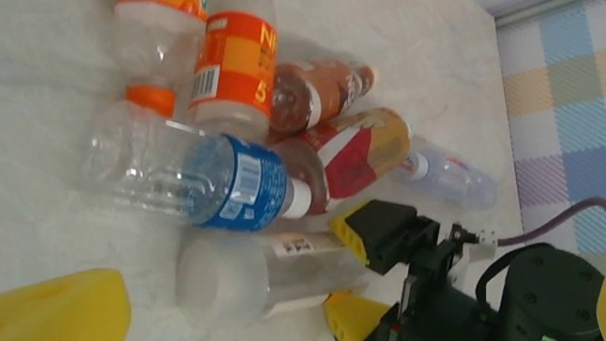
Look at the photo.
Prompt: If y coordinates were measured upward from the bottom edge of the photo, which of the blue-label bottle at (x=228, y=181) or the orange-label bottle at (x=228, y=59) would have the smaller y? Answer in JSON.
Response: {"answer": "the blue-label bottle"}

Prompt: When packing items in order from the camera's right side to its left side, would the gripper be packed before the blue-label bottle at (x=228, y=181)? Answer in JSON.
Response: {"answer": "yes"}

